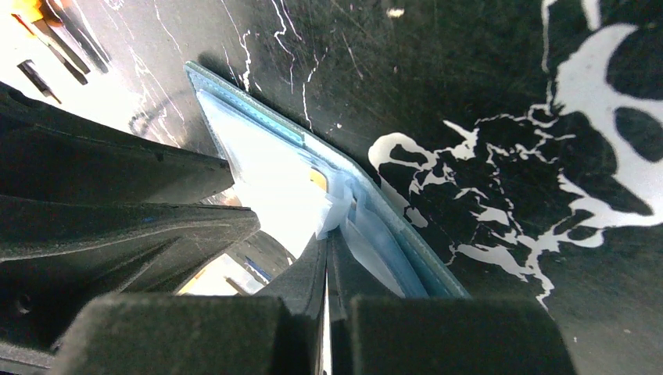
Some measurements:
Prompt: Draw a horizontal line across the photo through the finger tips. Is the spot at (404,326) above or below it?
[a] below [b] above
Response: a

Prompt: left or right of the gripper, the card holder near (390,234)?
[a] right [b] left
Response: a

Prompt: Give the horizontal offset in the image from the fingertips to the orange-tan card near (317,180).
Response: 0.3 centimetres to the left.

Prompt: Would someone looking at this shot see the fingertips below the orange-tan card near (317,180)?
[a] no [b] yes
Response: b

